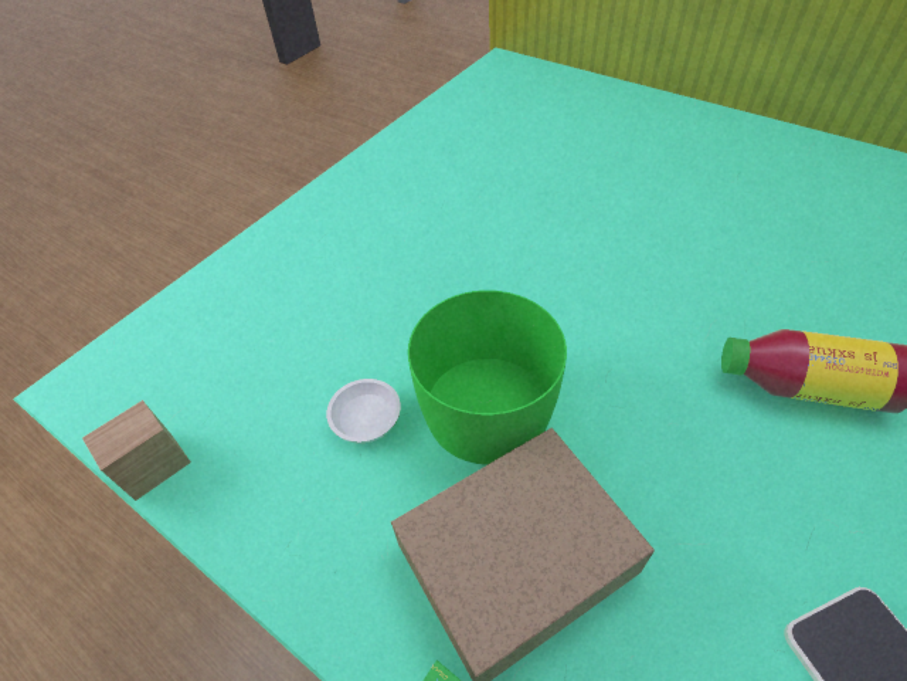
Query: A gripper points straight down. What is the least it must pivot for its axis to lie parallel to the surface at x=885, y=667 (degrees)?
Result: 90 deg
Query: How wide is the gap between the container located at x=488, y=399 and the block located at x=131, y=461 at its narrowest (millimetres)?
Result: 189 millimetres
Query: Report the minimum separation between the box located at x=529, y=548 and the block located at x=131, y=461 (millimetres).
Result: 188 millimetres
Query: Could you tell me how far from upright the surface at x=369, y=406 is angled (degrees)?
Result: 90 deg
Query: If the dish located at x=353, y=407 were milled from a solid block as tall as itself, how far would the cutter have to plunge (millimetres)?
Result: 11 millimetres
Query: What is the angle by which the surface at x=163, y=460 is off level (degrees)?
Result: 90 deg
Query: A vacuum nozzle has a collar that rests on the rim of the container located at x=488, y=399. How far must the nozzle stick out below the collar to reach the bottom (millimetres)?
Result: 80 millimetres
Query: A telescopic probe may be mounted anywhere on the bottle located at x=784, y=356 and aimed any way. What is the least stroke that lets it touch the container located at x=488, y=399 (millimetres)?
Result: 141 millimetres
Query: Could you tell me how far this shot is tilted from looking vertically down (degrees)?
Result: 40 deg
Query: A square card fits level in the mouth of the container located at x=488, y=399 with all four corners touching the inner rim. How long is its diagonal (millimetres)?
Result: 114 millimetres
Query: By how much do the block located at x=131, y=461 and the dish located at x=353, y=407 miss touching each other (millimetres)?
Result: 115 millimetres
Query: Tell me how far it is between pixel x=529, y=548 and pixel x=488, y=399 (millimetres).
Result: 148 millimetres
